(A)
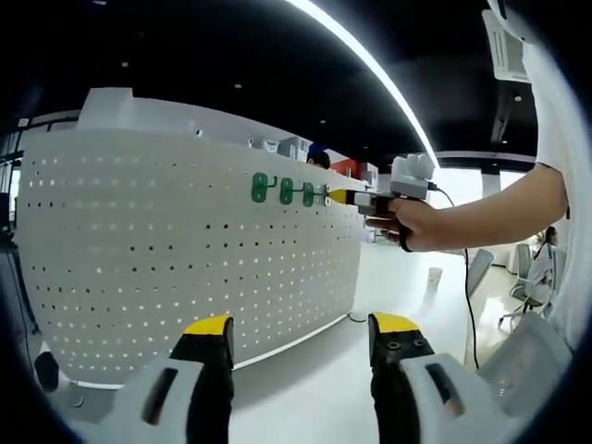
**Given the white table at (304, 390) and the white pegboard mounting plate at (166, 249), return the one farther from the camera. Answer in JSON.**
{"estimate": "white table"}

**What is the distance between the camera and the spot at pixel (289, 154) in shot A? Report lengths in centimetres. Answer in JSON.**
{"estimate_cm": 278.5}

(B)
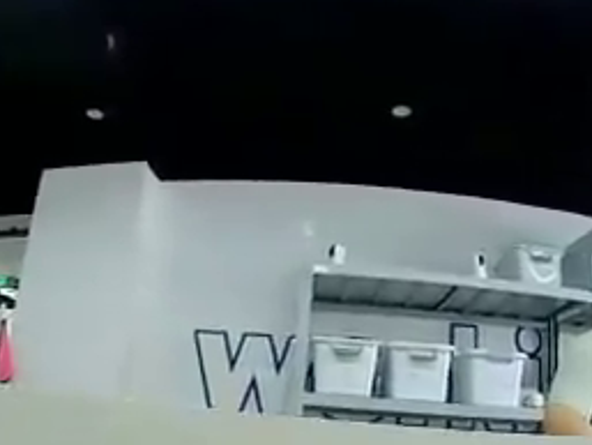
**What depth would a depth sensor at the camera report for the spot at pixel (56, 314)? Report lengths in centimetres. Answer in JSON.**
{"estimate_cm": 245.1}

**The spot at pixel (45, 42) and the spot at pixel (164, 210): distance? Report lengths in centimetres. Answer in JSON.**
{"estimate_cm": 123.7}

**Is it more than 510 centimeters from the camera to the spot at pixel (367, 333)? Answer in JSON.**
{"estimate": false}

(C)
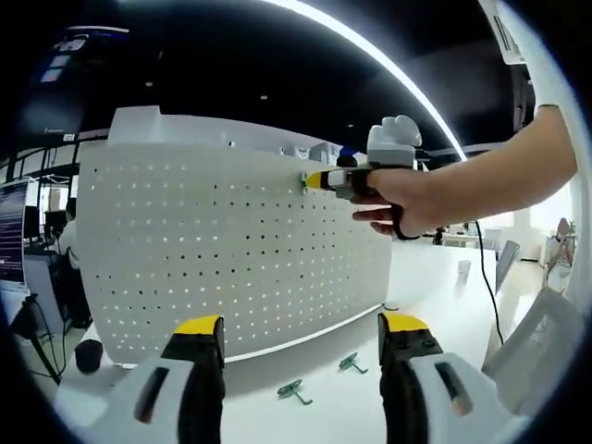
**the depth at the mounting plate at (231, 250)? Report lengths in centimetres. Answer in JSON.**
{"estimate_cm": 28.7}

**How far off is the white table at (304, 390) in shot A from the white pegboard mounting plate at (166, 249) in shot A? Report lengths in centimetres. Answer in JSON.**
{"estimate_cm": 29.6}

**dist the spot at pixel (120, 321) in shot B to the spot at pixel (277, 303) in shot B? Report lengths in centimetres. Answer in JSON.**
{"estimate_cm": 85.1}

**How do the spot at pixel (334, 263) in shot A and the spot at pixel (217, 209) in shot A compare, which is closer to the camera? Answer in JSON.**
{"estimate": "spot at pixel (217, 209) in shot A"}

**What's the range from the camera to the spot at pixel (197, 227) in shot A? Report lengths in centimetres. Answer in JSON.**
{"estimate_cm": 22.5}

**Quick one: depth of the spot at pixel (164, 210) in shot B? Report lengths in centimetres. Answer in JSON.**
{"estimate_cm": 288.2}

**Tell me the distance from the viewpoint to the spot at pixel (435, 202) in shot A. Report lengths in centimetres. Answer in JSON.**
{"estimate_cm": 433.8}

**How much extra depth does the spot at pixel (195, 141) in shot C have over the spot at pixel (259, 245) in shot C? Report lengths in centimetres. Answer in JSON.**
{"estimate_cm": 196.4}

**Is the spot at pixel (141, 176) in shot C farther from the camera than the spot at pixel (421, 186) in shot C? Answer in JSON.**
{"estimate": true}

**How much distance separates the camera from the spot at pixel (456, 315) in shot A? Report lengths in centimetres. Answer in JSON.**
{"estimate_cm": 42.5}

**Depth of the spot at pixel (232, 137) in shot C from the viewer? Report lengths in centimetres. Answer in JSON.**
{"estimate_cm": 257.1}

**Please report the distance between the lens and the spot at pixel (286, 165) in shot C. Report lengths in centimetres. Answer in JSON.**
{"estimate_cm": 33.2}

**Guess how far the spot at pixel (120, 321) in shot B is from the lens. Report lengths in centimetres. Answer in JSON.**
{"estimate_cm": 243.4}

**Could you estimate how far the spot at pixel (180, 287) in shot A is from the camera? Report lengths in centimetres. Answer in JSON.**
{"estimate_cm": 21.2}

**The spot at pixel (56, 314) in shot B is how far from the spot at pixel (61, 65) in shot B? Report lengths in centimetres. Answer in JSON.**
{"estimate_cm": 139.8}

